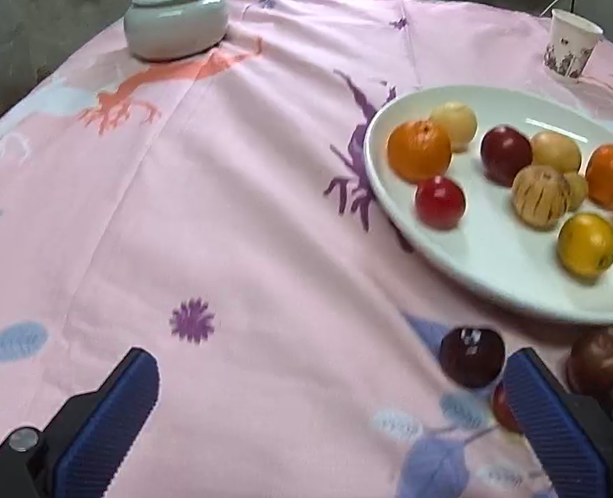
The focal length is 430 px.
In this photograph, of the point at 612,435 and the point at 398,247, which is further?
the point at 398,247

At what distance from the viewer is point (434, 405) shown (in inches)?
7.35

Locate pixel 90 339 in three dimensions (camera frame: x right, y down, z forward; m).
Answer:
(-0.119, 0.051, 0.212)

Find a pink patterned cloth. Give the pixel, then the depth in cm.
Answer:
(190, 232), 26.8 cm

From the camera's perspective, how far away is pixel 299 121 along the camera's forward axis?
34.8cm

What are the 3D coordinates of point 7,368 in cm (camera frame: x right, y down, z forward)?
(-17.0, 7.0, 19.2)

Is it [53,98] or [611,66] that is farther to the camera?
[611,66]

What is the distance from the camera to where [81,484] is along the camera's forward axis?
2.66 inches

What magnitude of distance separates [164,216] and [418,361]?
0.185 metres

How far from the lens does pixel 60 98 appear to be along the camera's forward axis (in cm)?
40.1

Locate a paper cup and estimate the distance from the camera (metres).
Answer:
[573,45], 0.403 metres

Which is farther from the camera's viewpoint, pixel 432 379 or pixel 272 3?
pixel 272 3

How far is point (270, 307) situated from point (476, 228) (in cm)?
14.0

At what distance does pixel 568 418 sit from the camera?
0.243 ft

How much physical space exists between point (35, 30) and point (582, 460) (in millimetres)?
1556

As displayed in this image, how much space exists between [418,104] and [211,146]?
17.1 centimetres

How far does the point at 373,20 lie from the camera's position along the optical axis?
54.5 cm

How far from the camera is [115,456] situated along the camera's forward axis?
0.085 meters

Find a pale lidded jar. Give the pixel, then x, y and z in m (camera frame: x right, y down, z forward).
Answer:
(175, 17), at (-0.158, -0.270, 0.436)

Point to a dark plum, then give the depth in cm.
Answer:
(471, 356), 18.5 cm

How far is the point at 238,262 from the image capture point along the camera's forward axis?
25.1cm
